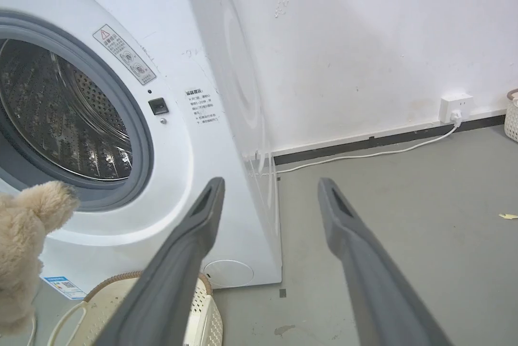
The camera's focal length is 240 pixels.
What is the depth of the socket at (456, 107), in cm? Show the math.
Physical span ≈ 11.6 cm
Edges: (439, 110), (473, 106)
Span in pixels = √((473 − 439)² + (110 − 106)²) = 34 px
Distance = focal length × physical span / span in pixels = 240 × 11.6 / 34 = 81.9 cm
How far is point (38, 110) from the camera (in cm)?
48.0
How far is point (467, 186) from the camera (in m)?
0.69
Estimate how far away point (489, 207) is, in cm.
61.7
